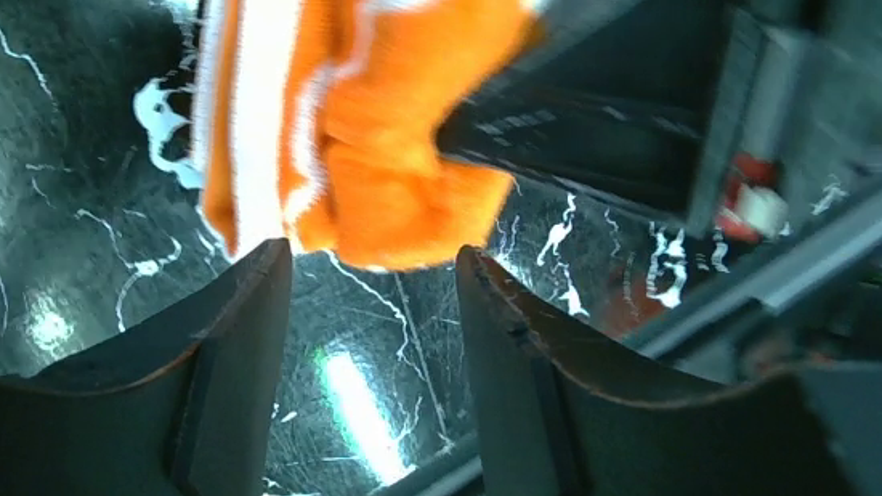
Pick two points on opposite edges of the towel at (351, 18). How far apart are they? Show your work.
True size: about 9.2 cm
Edges: (206, 1), (524, 40)
Size in the image = sqrt((524 - 206)^2 + (40 - 1)^2) = 320 px
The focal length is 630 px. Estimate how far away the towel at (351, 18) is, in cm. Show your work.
Distance = focal length * true size / size in the image = 630 * 9.2 / 320 = 18.1 cm
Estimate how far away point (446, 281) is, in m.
0.26
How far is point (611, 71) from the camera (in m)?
0.16
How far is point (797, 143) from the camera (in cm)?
13.5
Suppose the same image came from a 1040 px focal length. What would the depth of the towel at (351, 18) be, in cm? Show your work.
Distance = focal length * true size / size in the image = 1040 * 9.2 / 320 = 29.9 cm
